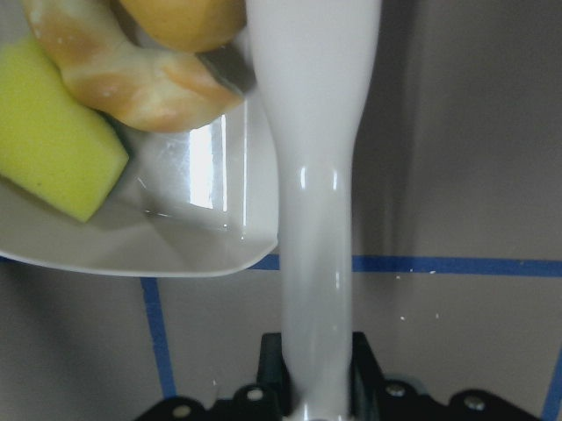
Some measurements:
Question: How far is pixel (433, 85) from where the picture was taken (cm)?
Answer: 18.2 centimeters

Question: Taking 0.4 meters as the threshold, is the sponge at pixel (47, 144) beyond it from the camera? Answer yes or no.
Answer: No

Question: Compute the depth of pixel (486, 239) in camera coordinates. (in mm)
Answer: 206 millimeters

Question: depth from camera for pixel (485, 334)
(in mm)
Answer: 228 millimeters

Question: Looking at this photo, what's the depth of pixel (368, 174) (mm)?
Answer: 200 millimeters

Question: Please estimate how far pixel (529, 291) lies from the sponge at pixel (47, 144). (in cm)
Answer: 24.6 centimeters

